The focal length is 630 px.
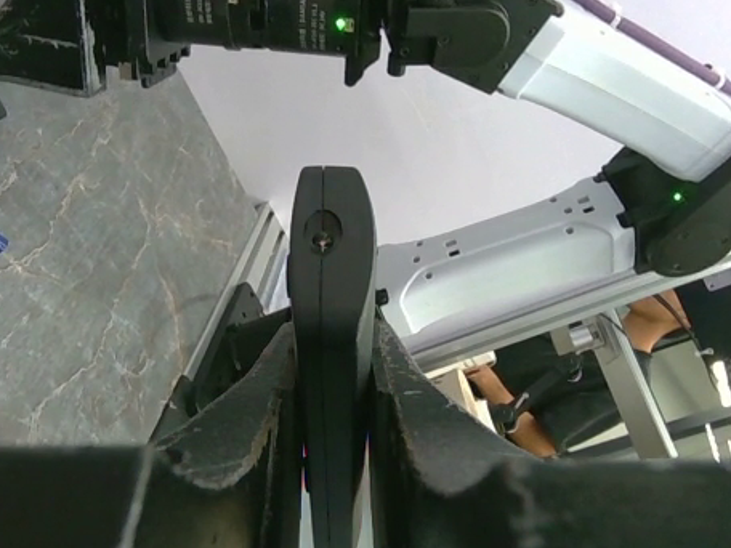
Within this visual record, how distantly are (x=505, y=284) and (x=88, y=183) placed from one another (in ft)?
1.032

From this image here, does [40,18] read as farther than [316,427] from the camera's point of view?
Yes

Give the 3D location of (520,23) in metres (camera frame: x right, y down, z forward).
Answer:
(0.078, -0.127, 0.316)

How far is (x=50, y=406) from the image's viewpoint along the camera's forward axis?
33.0 centimetres

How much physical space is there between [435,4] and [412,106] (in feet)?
1.519

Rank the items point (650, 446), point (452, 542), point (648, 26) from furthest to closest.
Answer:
point (650, 446) → point (648, 26) → point (452, 542)

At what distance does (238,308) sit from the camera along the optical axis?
0.583m

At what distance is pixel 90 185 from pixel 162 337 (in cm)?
12.1

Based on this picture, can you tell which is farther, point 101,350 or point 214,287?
point 214,287

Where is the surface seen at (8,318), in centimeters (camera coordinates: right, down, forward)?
(-18.8, 2.3, 32.4)

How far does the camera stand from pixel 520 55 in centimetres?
33.0

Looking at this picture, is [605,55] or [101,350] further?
[101,350]

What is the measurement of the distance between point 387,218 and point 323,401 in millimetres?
718

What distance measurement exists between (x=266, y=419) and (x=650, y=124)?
0.370 meters

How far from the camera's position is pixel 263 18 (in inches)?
11.95

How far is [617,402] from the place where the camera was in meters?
1.094

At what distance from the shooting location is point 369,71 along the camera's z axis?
72.7 cm

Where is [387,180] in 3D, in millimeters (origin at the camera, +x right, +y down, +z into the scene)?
(27, -118, 792)

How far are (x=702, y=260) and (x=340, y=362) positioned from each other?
44.1 centimetres

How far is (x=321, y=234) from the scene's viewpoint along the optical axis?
0.329 ft

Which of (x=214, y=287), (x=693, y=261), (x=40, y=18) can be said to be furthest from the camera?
(x=214, y=287)

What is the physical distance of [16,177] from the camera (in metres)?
0.367

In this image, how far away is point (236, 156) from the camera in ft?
2.518
